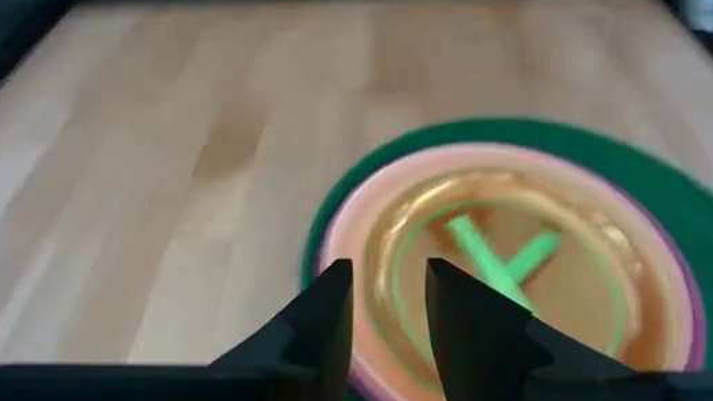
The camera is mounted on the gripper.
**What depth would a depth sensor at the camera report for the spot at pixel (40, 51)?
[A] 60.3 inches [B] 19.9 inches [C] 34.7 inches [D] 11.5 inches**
[B]

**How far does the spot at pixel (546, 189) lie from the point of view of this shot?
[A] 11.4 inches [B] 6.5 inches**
[A]

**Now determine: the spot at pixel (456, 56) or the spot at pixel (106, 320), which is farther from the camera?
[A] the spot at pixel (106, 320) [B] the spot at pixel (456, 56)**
[B]

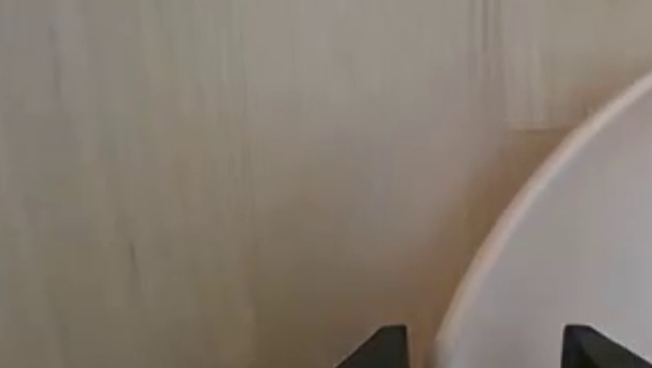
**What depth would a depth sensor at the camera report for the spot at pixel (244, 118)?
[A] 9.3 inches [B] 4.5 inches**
[B]

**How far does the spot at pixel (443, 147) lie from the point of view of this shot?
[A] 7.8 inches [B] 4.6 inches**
[B]

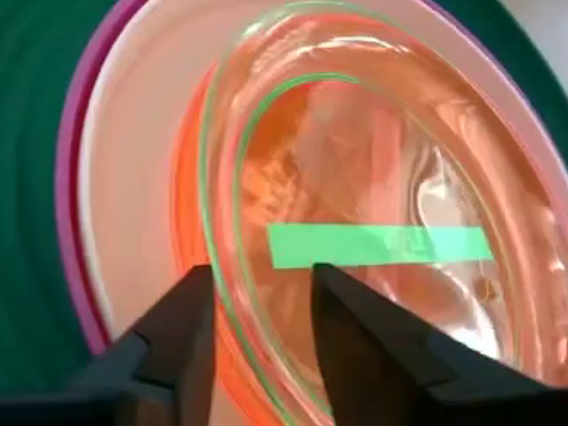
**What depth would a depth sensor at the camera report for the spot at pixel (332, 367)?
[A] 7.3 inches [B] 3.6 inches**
[B]

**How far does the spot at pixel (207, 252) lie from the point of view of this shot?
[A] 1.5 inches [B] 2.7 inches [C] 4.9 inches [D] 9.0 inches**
[C]

